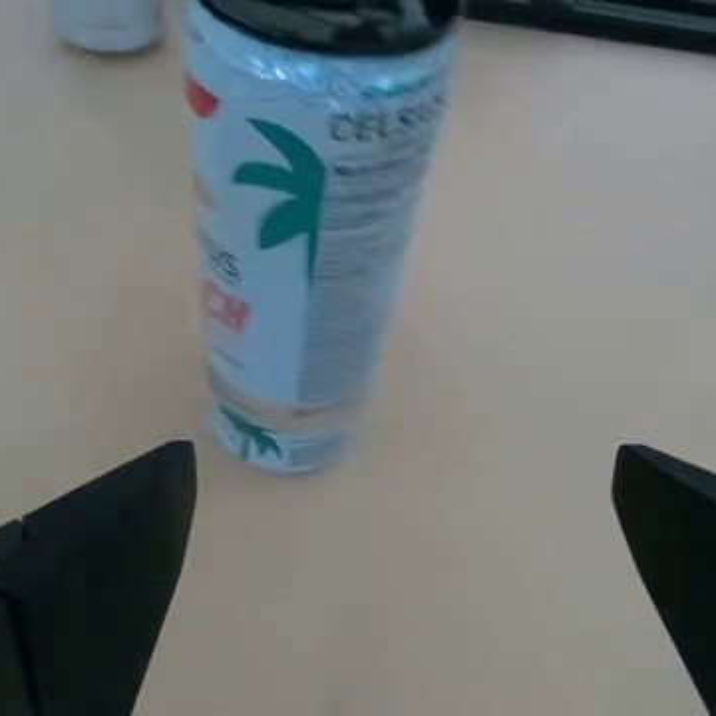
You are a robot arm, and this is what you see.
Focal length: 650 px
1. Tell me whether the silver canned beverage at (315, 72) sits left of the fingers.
yes
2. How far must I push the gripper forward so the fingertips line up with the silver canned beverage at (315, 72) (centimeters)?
3.1cm
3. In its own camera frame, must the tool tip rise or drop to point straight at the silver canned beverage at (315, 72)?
up
